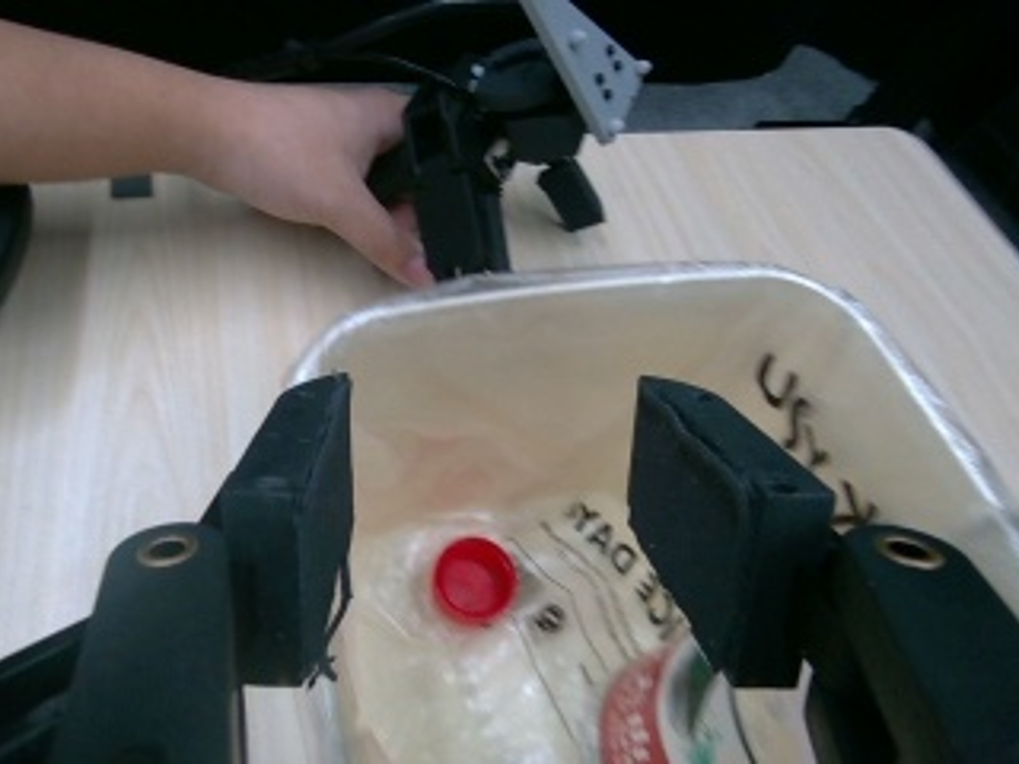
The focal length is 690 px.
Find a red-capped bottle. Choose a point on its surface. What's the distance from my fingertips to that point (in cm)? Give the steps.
Where the fingertips would meet: at (486, 422), depth ≈ 11.2 cm
Red-capped bottle: at (472, 580), depth ≈ 26.8 cm
Ahead = object depth - fingertip depth = 26.8 - 11.2 = 15.6 cm
Right of the fingertips ≈ 0.7 cm
Down from the fingertips ≈ 7.1 cm
Total distance = √(ahead² + right² + down²) = √(15.6² + 0.7² + 7.1²) = 17.2 cm
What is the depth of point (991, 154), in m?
1.457
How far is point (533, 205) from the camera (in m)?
0.403
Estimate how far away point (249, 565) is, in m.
0.071
